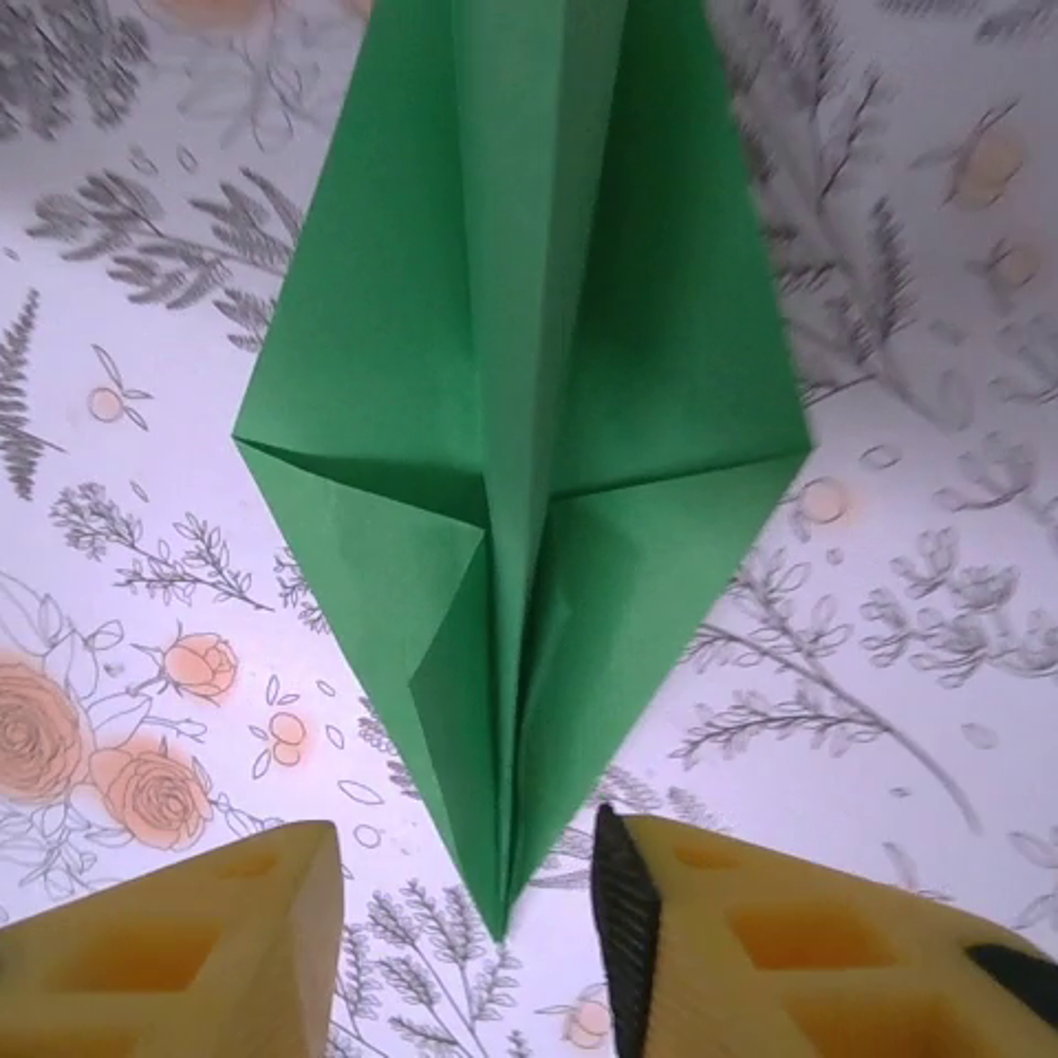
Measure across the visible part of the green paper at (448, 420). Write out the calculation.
Actual size ~ 9.8 cm
Endpoints: (261, 358), (758, 524)
Apparent size = sqrt((758 - 261)**2 + (524 - 358)**2) = 524 px
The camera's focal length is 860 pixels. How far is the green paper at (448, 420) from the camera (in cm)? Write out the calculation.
Distance from the camera = focal length * actual size / apparent size = 860 * 9.8 / 524 = 16.1 cm
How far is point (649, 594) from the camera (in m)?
0.167
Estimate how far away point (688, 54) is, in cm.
15.6
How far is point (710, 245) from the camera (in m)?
0.154
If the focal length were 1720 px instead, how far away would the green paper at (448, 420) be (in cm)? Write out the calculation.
Distance from the camera = focal length * actual size / apparent size = 1720 * 9.8 / 524 = 32.2 cm
